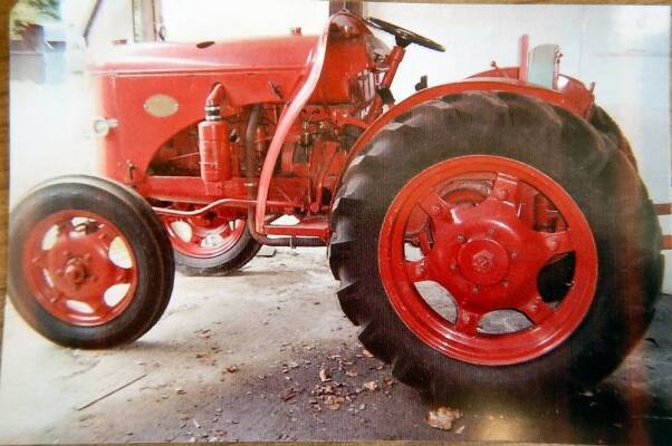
**Say how much deeper the engine pipe located at <251, 188> sits than the rear fender located at <473, 86>. Measure in m.**
roughly 0.74 metres

**What depth does the camera see the spot at pixel <428, 270> at (m)?**
roughly 2.78 metres

**Camera distance of the tractor rear wheel located at <495, 246> (m)?**
roughly 2.68 metres

**Hey, which is nearer the camera, the red tractor or the tractor hood?**
the red tractor

**How far back from the lens is the spot at pixel <301, 66> (m)?**
roughly 3.28 metres

**What's the camera's distance to the spot at pixel <190, 70> (m)?**
roughly 3.37 metres

**Please determine how far apart the tractor hood located at <207, 56> and the red tractor located at <357, 194> are. Measure in m.**
roughly 1.17 metres

**How far is the spot at pixel <296, 166> from where the picture was taken (m)?**
roughly 3.45 metres

